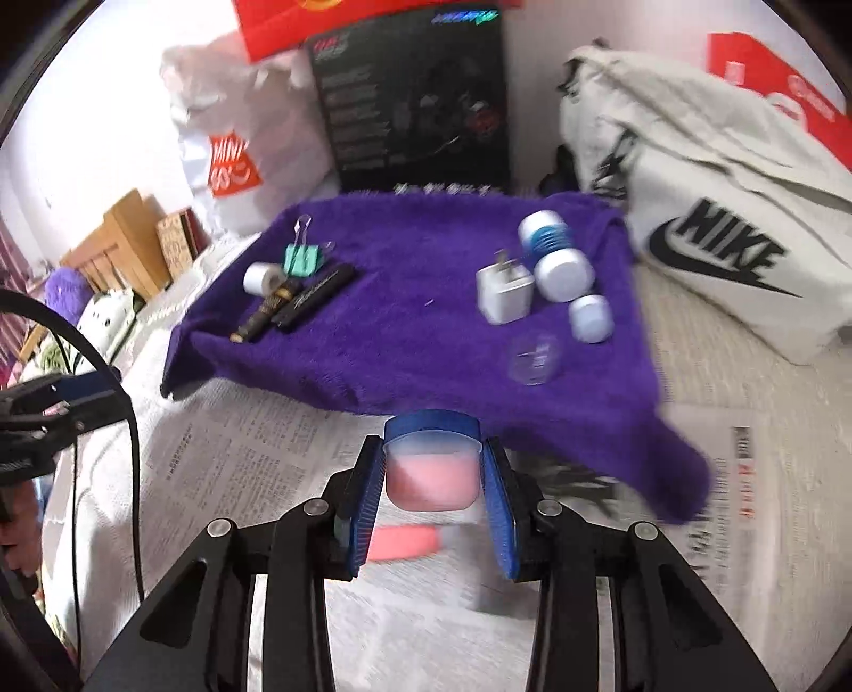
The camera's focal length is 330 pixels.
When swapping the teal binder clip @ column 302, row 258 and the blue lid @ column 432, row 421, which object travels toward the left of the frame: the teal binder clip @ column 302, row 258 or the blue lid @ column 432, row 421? the blue lid
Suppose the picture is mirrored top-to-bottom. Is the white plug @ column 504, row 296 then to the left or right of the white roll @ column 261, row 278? right
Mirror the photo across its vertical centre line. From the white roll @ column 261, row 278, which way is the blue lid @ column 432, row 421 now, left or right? left
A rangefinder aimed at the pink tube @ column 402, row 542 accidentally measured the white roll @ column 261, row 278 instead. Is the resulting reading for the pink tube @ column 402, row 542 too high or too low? too high
